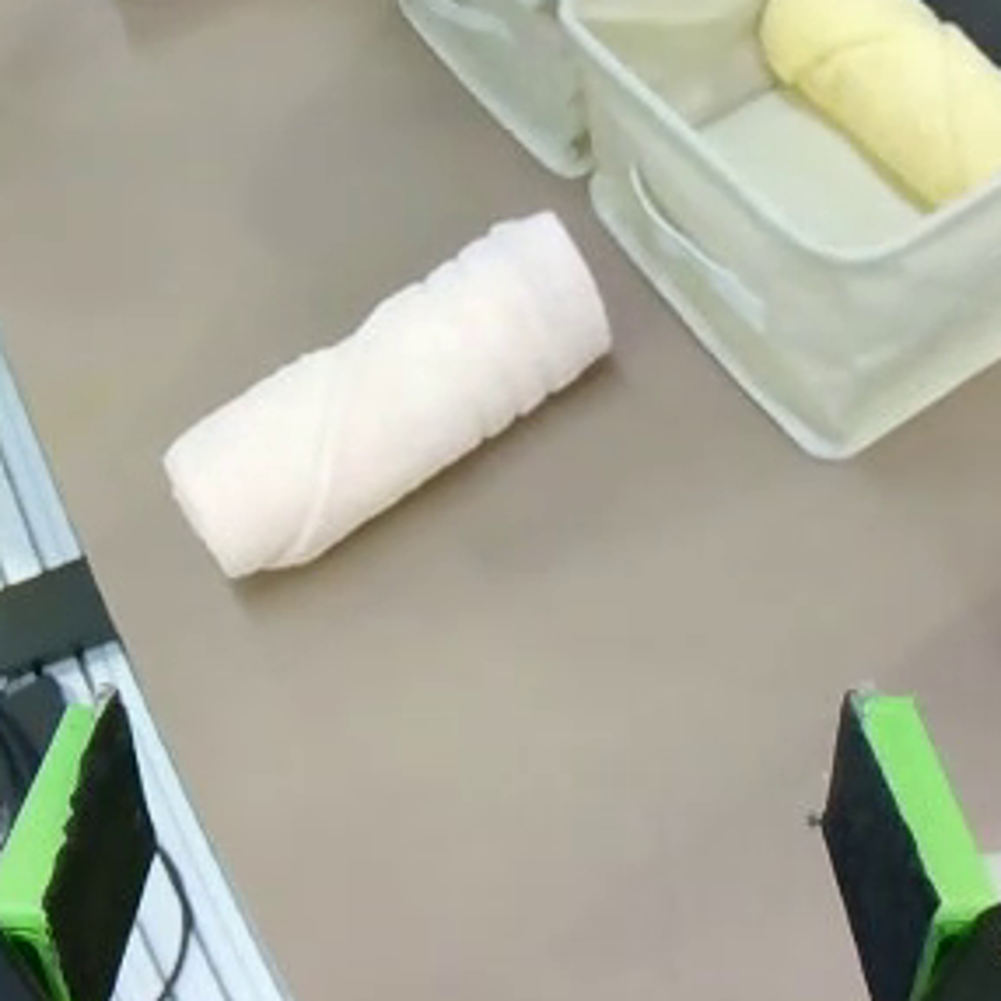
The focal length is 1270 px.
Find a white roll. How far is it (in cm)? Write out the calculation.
Pixel: (299, 460)
Endpoints: (198, 528), (587, 272)
Size in pixels = sqrt((587 - 198)^2 + (528 - 272)^2) = 466 px
Real size: about 21.2 cm
Depth = focal length * real size / size in pixels = 1270 * 21.2 / 466 = 57.8 cm
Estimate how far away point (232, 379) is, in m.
0.68
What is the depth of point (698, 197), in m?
0.54
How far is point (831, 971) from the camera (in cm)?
46.3
